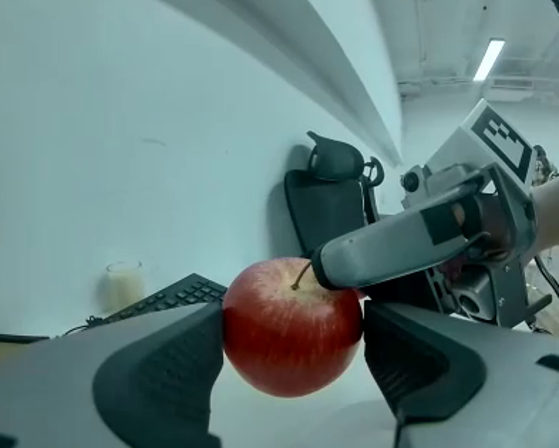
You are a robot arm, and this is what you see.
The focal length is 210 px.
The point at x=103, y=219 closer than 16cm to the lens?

nope

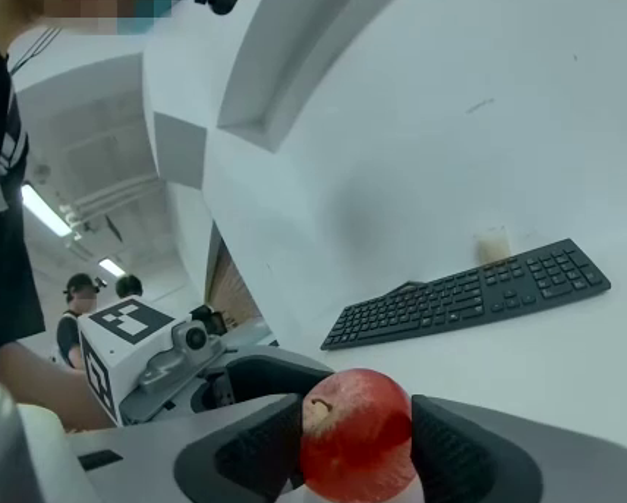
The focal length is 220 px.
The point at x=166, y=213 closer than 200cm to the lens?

nope

